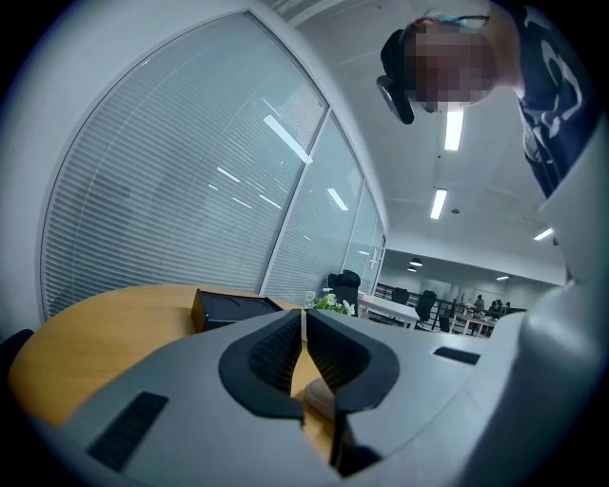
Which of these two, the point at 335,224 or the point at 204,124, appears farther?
the point at 335,224

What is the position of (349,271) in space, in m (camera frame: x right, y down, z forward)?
(0.513, 0.348, 1.543)

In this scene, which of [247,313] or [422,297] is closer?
[247,313]

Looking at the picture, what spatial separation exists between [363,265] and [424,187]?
242.5 cm

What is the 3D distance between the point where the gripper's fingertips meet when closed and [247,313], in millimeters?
313

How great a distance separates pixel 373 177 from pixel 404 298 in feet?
10.968

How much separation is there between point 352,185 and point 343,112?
2.689 ft

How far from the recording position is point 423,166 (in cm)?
222.4

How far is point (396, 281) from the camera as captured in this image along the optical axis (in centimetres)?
479.7

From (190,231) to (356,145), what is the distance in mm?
1851

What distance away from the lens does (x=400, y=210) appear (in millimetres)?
3610

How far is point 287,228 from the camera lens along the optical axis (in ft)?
3.041

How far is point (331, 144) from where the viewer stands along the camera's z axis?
1137mm

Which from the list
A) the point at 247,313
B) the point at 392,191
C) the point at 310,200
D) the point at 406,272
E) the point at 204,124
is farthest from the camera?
the point at 406,272

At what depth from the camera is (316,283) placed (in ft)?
4.371

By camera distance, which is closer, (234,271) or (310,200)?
(234,271)

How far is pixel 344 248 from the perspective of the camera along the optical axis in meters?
1.704

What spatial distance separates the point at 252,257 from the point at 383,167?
3.077m

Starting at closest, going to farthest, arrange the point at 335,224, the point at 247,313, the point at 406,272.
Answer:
the point at 247,313, the point at 335,224, the point at 406,272

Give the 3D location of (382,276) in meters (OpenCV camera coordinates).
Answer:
(2.986, 1.371, 5.003)

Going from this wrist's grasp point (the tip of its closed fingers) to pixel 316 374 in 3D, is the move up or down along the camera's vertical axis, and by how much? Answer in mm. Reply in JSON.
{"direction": "down", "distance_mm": 259}

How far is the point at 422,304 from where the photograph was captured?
120.95 inches

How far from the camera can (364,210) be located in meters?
2.051

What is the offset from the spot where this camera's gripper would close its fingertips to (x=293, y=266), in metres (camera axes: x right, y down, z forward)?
(-0.082, 0.140, 0.928)

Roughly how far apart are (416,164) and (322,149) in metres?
2.545

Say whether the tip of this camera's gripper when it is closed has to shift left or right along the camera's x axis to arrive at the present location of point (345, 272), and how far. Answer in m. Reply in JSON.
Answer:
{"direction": "right", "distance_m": 0.446}

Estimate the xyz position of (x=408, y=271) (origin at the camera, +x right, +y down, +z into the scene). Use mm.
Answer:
(3830, 1138, 4509)
